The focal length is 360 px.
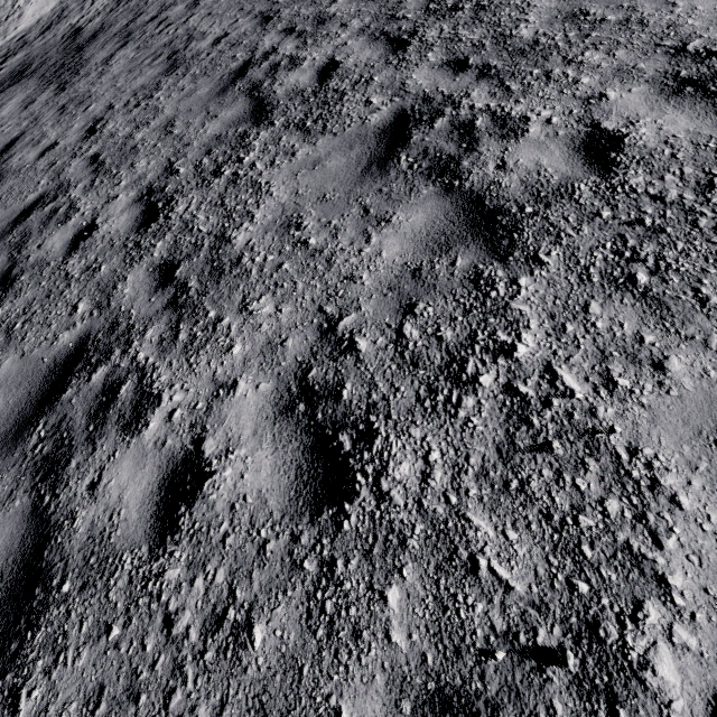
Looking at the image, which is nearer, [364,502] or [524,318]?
[364,502]

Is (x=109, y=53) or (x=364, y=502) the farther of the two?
(x=109, y=53)

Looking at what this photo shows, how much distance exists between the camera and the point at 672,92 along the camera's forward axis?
304cm

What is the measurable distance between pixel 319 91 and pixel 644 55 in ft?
12.0

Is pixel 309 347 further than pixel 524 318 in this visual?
Yes

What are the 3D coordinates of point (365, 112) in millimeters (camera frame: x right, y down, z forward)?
(87, -2929, 4270)

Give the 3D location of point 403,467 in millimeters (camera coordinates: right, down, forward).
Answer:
(261, 627, 2059)

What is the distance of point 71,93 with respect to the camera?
8.60 meters

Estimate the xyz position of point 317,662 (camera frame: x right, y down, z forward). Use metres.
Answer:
(-0.19, 1.45, 1.71)

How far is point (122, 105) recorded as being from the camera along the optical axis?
702 centimetres

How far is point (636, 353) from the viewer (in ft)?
6.68

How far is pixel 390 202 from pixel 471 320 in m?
1.54

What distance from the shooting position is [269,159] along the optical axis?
4.33 meters

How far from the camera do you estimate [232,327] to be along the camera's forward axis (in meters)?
3.03

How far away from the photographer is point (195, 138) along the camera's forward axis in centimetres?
525

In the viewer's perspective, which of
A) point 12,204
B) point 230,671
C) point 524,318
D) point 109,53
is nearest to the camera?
point 230,671

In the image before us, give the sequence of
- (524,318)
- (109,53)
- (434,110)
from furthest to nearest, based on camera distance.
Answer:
(109,53)
(434,110)
(524,318)

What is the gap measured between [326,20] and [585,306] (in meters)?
7.12

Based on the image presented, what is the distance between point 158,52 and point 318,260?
9.10 metres

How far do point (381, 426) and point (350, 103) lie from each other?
14.0ft

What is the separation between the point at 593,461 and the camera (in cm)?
183

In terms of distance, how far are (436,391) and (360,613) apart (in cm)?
125

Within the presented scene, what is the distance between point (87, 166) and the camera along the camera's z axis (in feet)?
19.3
